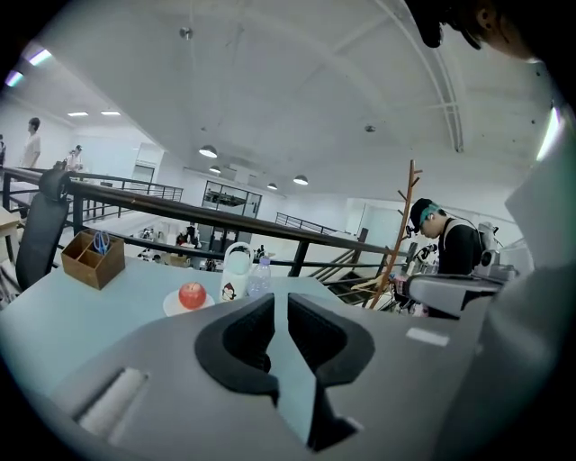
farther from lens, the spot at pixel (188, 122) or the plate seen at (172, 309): The spot at pixel (188, 122)
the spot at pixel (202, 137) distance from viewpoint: 3.98 metres
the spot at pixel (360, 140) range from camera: 2.89 metres
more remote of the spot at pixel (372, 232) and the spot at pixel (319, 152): The spot at pixel (372, 232)
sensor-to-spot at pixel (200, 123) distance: 3.23 metres
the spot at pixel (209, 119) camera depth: 3.06 metres
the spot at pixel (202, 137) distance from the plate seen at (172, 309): 5.75 metres
